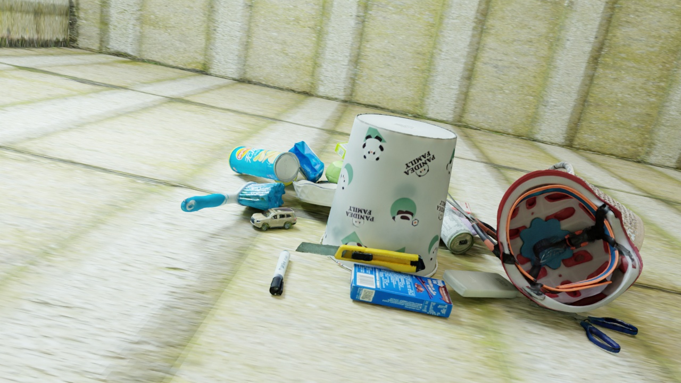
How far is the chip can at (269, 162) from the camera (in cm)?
116.3
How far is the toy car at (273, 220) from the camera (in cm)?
95.9
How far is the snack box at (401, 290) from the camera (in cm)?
78.2
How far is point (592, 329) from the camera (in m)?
0.810
